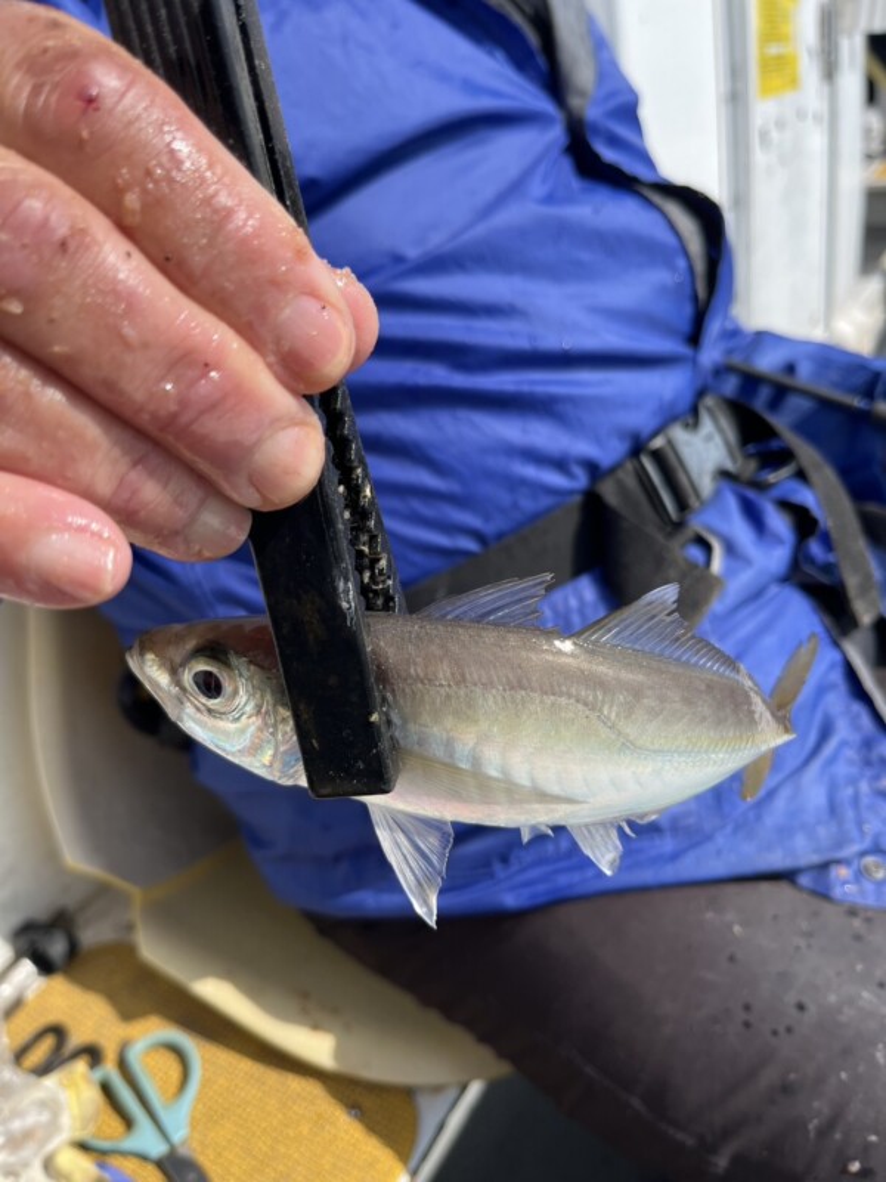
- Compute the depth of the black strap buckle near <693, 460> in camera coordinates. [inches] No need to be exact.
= 31
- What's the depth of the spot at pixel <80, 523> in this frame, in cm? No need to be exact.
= 42
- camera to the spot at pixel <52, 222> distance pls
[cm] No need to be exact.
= 39
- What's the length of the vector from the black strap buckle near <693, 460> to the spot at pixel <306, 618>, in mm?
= 405
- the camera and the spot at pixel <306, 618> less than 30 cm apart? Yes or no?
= No
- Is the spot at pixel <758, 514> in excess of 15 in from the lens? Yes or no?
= Yes
